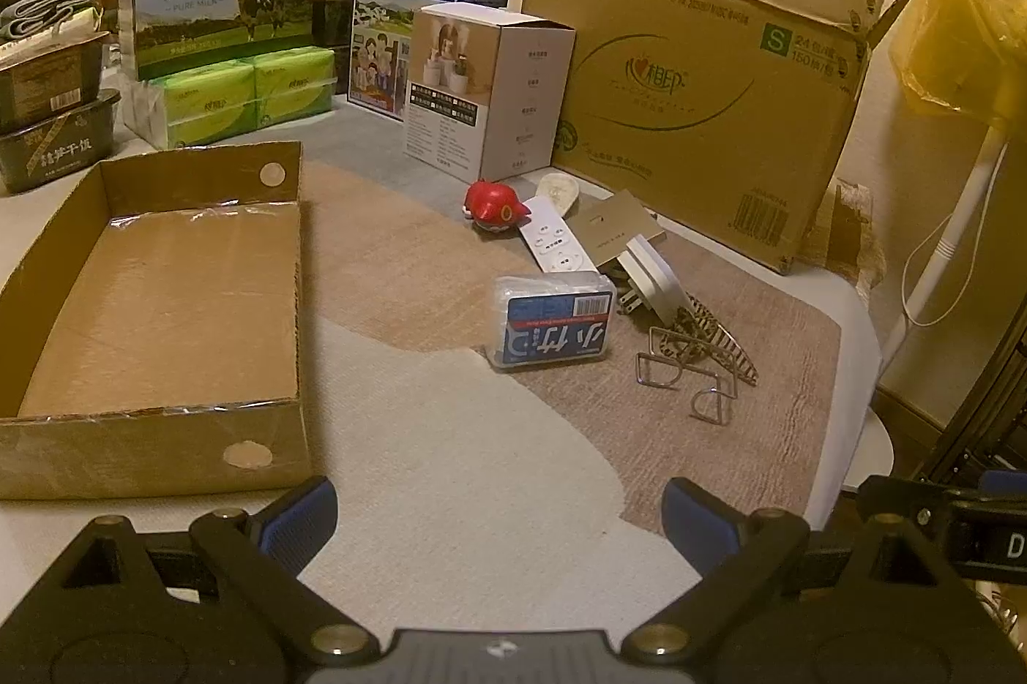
Carrying the shallow cardboard tray at column 150, row 319 to the red toy means a horizontal move to the right in the frame.
Considering only the image's vertical axis, the way the red toy lies from the shallow cardboard tray at column 150, row 319 is up.
The white power strip sits, compared with the shallow cardboard tray at column 150, row 319, to the right in the photo.
